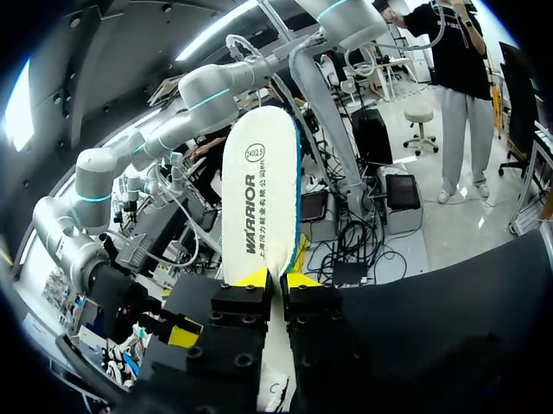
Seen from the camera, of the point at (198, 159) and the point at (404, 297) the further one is the point at (198, 159).
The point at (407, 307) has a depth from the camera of 21.4 centimeters.
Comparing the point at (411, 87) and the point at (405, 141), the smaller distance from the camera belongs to the point at (405, 141).
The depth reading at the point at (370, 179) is 106.8 centimeters.
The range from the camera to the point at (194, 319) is 40.5 centimeters.
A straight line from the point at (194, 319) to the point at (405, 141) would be 230.4 centimeters long.
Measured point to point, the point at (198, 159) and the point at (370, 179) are 209.5 centimeters apart.
